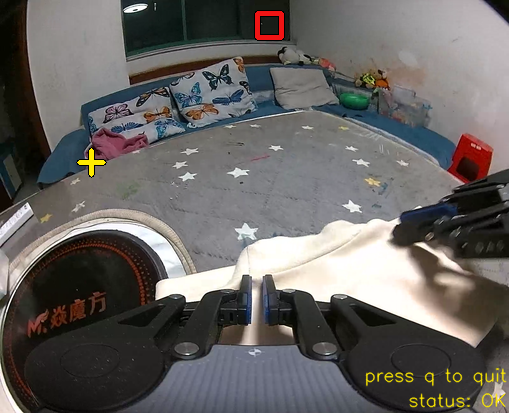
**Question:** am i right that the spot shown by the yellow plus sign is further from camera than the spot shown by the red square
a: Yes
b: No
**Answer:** b

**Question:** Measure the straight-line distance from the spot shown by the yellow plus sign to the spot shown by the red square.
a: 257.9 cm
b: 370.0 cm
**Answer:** a

